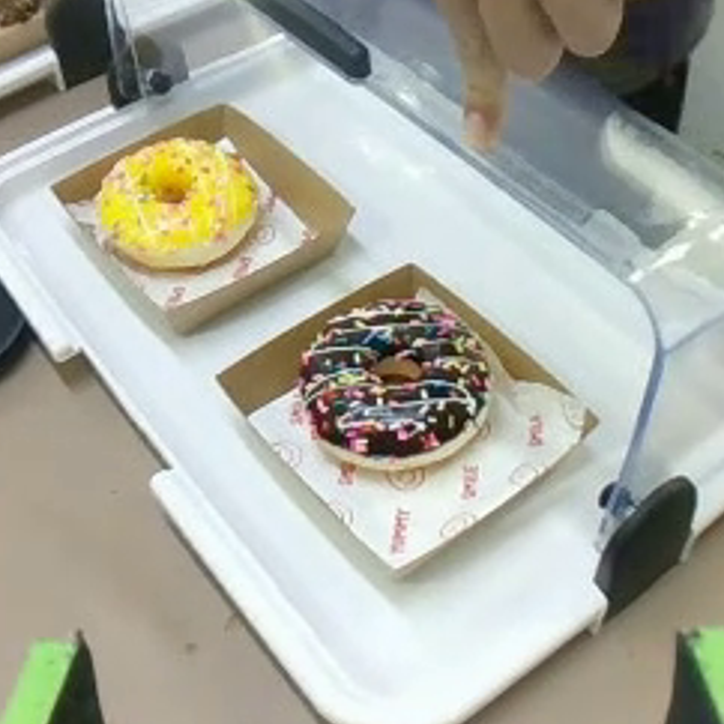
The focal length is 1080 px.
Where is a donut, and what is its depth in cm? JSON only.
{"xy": [396, 378], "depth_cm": 52.3}
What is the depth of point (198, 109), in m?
0.688
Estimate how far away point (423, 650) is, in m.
0.457
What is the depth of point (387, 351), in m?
0.533
